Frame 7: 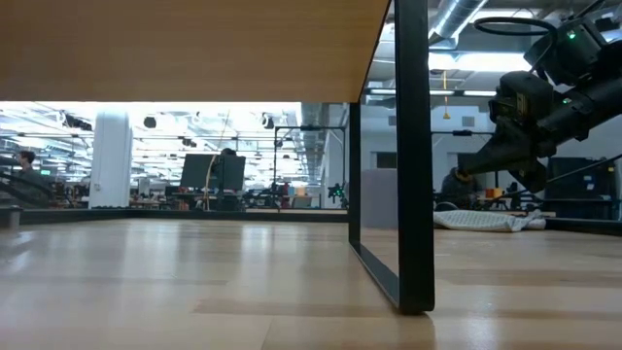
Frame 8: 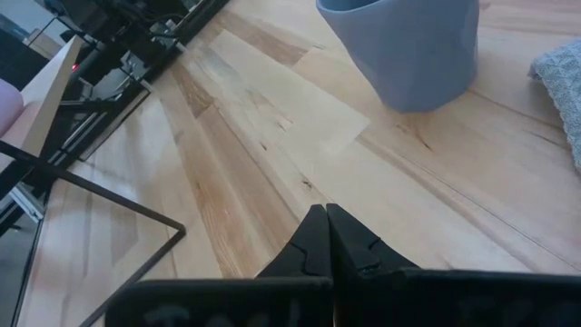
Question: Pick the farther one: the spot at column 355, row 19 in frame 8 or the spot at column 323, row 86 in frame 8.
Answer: spot at column 323, row 86 in frame 8

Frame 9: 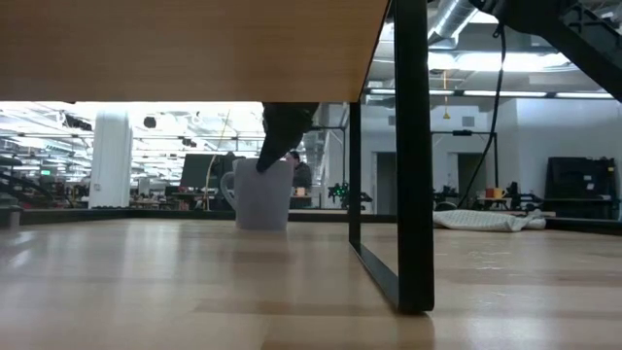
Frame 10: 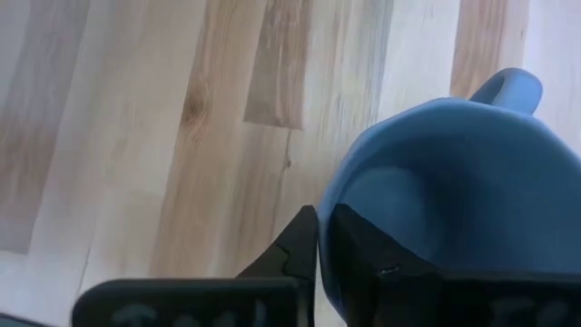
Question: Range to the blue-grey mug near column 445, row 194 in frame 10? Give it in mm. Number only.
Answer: 143

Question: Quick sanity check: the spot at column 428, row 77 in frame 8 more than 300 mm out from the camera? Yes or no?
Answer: no

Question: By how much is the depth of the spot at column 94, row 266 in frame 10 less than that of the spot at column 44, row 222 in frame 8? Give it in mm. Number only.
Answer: 348

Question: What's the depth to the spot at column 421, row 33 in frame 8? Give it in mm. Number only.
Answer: 158

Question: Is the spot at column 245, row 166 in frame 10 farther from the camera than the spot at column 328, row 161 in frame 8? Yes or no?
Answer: no

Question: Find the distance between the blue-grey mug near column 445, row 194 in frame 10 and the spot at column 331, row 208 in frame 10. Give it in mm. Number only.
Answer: 79

